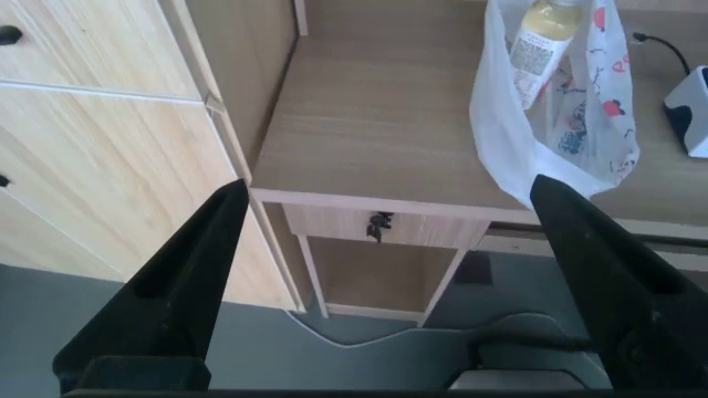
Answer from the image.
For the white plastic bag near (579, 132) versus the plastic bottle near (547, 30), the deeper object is the white plastic bag.
